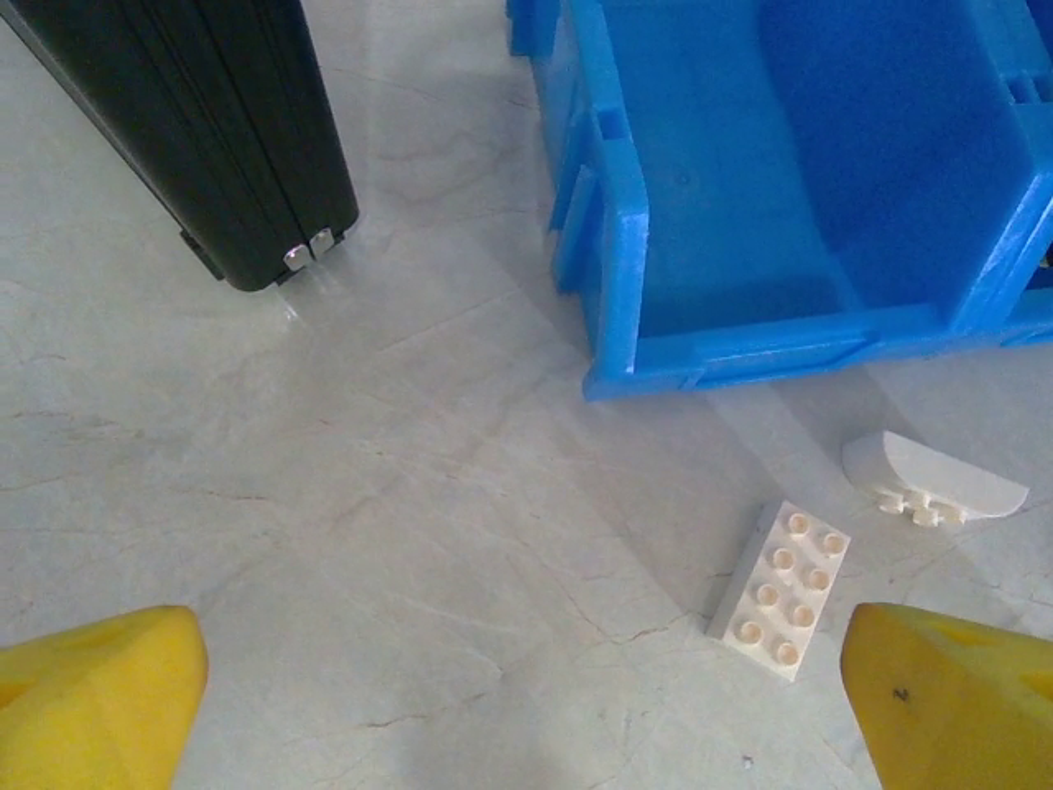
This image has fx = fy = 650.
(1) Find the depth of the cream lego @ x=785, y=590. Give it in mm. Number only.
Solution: 256
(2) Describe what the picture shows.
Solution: A gripper with yellow fingers is above a pale, marbled surface that holds two white toy bricks, a blue plastic bin and a black object with small shiny metal parts.
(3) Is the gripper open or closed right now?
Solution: The gripper is open, with its two jaws wide apart.
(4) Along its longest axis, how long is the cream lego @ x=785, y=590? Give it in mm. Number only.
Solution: 62
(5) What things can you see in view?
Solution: I can see a blue plastic bin, two white toy bricks, a black object with shiny metal bits, and two yellow gripper fingers.
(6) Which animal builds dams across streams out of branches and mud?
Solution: Beavers build dams out of branches and mud.
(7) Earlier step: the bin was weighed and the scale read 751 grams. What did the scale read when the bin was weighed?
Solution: 751 grams
